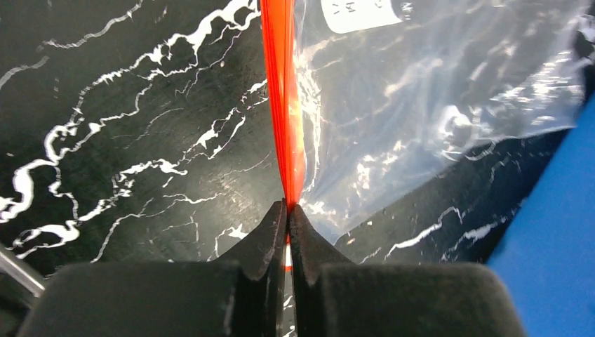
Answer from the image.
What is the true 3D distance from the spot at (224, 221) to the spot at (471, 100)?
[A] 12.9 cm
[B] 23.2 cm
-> B
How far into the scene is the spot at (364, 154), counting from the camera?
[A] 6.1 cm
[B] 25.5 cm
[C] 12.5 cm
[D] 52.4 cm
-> B
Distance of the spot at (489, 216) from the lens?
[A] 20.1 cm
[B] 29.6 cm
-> B
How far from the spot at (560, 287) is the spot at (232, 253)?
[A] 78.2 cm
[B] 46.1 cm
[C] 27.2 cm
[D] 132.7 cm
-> C
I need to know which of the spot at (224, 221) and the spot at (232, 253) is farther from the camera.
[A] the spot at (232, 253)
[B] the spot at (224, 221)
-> B
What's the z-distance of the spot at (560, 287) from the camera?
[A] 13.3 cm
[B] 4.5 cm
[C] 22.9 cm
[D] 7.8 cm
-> C
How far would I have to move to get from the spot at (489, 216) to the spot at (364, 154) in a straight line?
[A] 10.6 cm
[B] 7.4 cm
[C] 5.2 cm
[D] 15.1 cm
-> D
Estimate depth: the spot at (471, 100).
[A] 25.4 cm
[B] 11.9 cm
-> A
